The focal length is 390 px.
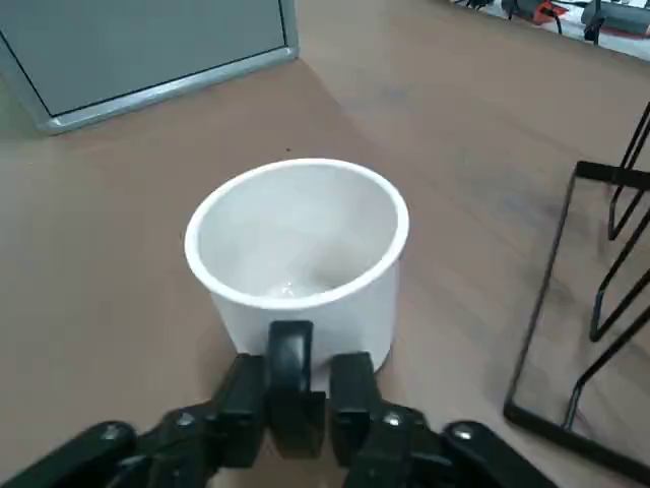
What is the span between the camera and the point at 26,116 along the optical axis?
493 millimetres

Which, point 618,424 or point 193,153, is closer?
point 618,424

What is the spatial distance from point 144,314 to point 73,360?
4.5cm

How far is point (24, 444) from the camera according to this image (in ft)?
0.634

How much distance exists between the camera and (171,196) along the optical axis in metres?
0.338

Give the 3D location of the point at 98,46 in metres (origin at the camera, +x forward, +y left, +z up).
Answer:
(0.432, 0.255, 0.224)

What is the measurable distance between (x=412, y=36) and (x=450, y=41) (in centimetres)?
6.1

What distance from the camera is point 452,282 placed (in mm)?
246

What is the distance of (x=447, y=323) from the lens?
0.224 meters

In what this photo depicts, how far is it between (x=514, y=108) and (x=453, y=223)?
20.2cm

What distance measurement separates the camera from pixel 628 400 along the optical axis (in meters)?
0.185

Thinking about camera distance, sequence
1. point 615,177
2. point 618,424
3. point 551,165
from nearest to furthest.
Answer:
point 618,424, point 615,177, point 551,165

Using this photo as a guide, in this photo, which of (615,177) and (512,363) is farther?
(615,177)

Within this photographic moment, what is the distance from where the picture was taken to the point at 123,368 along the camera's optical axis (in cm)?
22.0

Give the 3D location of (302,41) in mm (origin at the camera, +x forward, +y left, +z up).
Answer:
(627, 42, 332)

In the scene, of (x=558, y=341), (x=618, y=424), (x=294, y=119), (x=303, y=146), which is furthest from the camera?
(x=294, y=119)

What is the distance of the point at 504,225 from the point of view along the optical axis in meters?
0.279

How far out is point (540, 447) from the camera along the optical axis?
0.567 feet

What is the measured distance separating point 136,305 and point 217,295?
0.485 ft

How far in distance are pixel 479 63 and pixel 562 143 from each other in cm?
20.6

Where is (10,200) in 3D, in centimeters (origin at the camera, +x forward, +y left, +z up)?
(35.5, 28.9, 4.3)

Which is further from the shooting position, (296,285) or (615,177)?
(615,177)

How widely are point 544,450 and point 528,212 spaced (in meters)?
0.170
